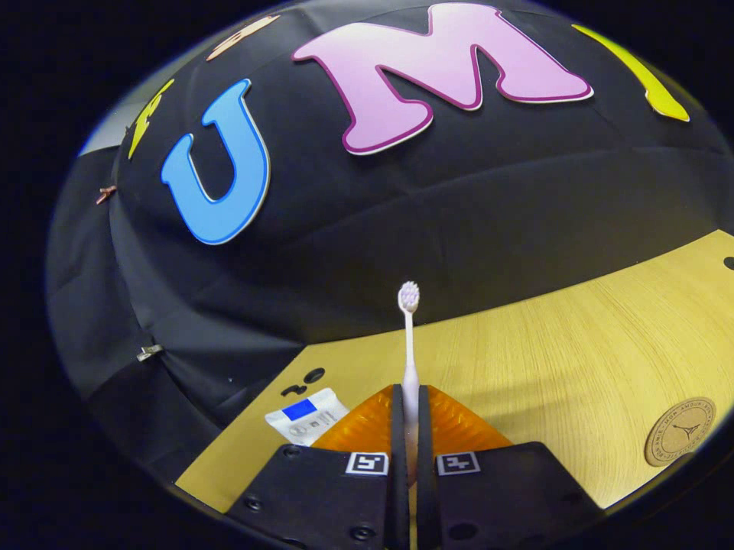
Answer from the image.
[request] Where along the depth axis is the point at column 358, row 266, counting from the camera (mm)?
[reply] 390 millimetres.
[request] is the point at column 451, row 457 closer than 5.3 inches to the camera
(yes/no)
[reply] Yes.
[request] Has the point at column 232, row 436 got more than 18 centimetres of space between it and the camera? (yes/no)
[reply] Yes.
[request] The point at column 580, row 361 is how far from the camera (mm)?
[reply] 178 millimetres.
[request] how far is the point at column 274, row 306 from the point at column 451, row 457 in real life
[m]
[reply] 0.504 metres.
